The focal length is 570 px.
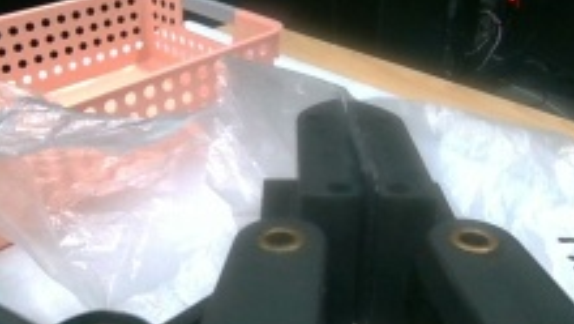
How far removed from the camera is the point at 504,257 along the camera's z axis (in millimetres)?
69

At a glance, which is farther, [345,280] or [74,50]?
[74,50]

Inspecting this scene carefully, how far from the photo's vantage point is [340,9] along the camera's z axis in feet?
5.008

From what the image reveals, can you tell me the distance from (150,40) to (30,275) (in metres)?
0.318

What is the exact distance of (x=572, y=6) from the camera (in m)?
1.717

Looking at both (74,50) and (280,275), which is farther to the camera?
(74,50)

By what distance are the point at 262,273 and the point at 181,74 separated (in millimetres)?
345

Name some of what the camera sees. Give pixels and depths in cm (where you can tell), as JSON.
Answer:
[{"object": "pink perforated basket", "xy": [45, 48], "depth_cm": 52.0}, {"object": "crumpled clear plastic bag", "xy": [100, 173]}]

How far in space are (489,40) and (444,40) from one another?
216 mm

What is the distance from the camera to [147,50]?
593mm

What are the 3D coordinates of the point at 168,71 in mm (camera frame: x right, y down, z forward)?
(-81, -62, 388)

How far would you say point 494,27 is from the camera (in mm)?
1862

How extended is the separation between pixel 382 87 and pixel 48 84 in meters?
0.317

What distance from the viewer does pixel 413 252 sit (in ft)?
0.263

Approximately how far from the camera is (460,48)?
1.883 m

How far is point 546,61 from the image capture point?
1853 mm

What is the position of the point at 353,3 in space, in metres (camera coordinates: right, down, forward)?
(0.182, -0.432, 1.527)
